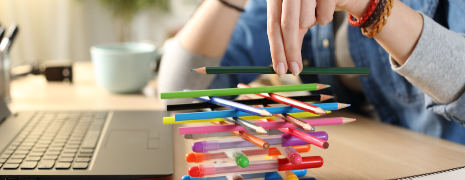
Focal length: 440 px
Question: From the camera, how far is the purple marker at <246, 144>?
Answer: roughly 0.458 m

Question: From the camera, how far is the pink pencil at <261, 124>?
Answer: roughly 0.437 m

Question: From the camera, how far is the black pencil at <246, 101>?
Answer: roughly 0.458 m

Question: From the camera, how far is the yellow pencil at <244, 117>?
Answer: roughly 0.453 m

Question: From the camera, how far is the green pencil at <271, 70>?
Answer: roughly 0.446 m

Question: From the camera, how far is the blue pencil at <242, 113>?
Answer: roughly 0.436 m

